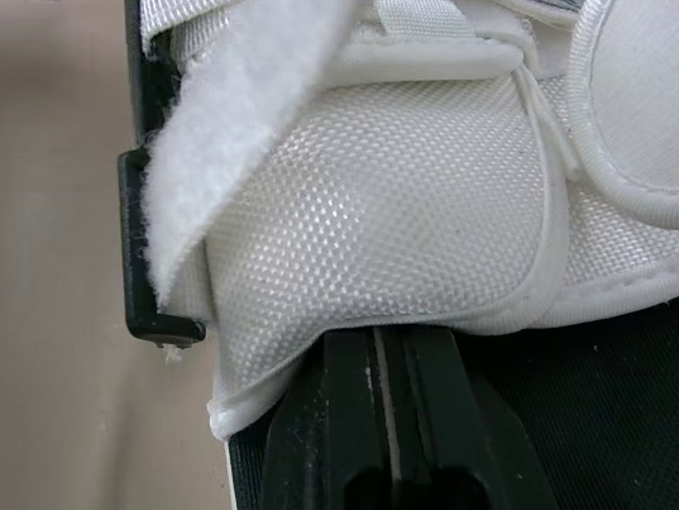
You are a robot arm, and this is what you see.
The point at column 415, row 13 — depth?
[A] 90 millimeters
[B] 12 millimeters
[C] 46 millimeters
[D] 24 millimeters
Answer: A
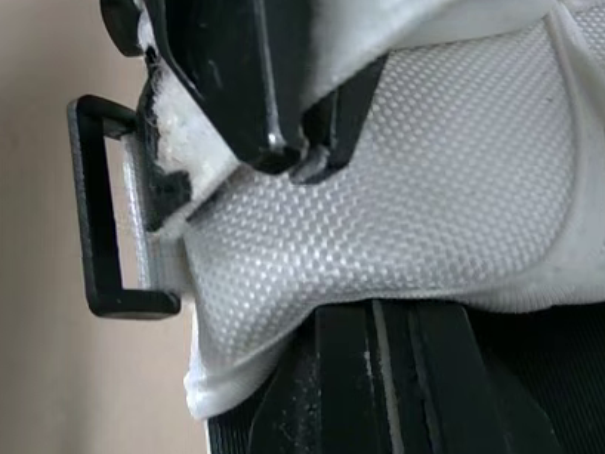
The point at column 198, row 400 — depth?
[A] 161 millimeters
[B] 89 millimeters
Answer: B
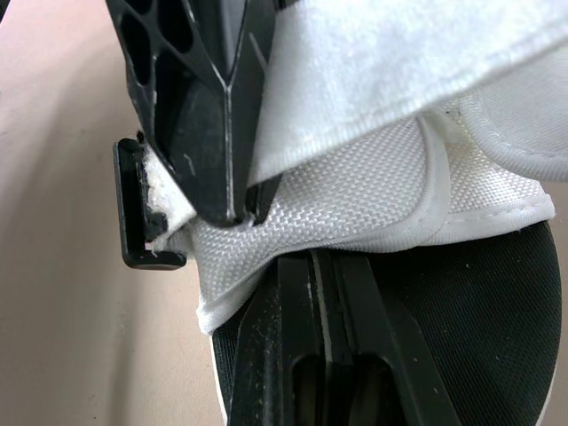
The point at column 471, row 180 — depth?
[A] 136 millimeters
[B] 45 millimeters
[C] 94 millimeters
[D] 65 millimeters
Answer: C
